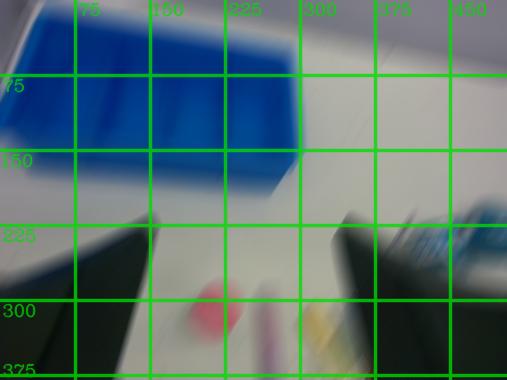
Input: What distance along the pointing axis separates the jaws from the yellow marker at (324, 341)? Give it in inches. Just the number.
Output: 1.3
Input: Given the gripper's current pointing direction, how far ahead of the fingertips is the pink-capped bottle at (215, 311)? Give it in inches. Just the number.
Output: 0.7
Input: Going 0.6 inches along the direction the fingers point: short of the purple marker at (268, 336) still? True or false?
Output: True
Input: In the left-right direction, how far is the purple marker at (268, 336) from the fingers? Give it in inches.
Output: right: 0.8
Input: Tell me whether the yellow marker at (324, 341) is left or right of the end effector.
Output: right
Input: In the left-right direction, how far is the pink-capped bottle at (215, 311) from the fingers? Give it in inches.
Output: left: 1.1
